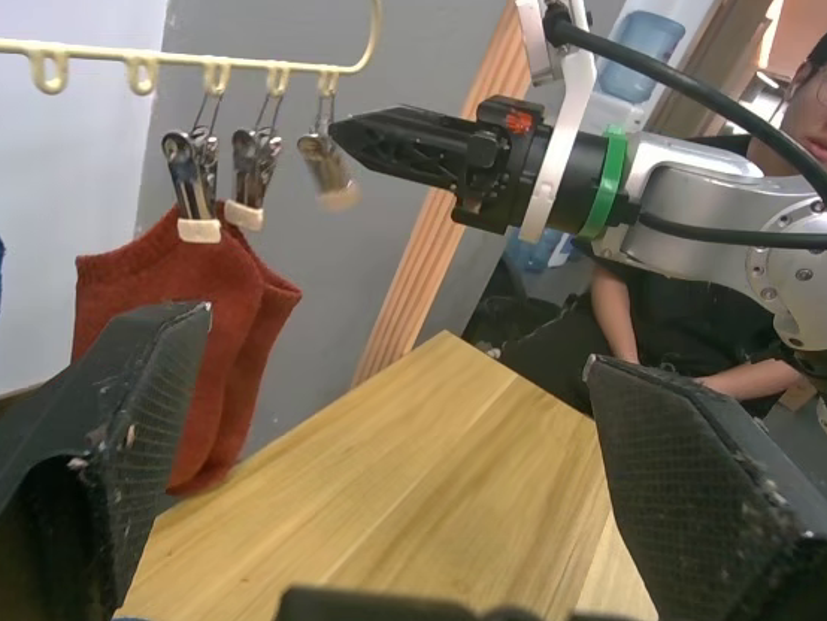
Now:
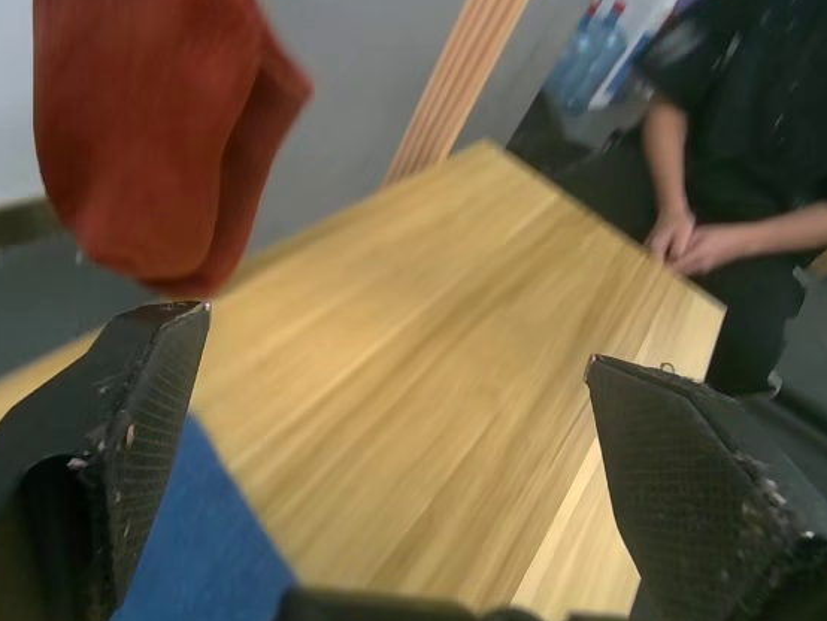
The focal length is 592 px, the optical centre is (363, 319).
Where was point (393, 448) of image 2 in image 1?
out of view
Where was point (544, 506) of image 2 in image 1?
out of view
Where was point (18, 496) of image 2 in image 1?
on the gripper
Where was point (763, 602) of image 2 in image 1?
on the gripper
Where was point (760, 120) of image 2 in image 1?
[690, 288]
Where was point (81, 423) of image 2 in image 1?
on the gripper
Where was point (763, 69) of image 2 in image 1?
hidden
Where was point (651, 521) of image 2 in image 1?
on the gripper
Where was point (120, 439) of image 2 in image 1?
on the gripper
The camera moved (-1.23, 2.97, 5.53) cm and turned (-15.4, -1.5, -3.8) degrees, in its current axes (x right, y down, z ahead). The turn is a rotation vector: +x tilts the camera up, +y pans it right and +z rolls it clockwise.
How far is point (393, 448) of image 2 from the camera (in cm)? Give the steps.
Match in image 1: out of view, so can't triangulate
Depth ≈ 36.1 cm
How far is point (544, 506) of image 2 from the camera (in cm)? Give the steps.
Match in image 1: out of view, so can't triangulate
Depth ≈ 35.7 cm
